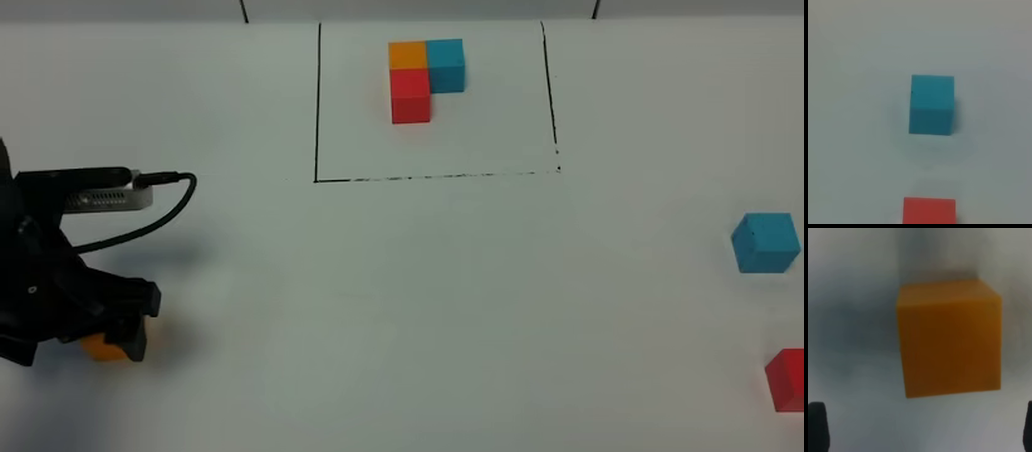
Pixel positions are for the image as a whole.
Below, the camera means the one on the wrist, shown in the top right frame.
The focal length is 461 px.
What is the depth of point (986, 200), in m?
0.398
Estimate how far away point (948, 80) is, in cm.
43.1
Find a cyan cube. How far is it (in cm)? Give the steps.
Pixel: (932, 103)
Opposite edges: (930, 135), (934, 75)
Apparent size = sqrt((934 - 930)**2 + (135 - 75)**2) = 60 px
Real size ~ 5.5 cm
Distance = focal length * real size / apparent size = 461 * 5.5 / 60 = 42.3 cm
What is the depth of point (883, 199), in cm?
39.8
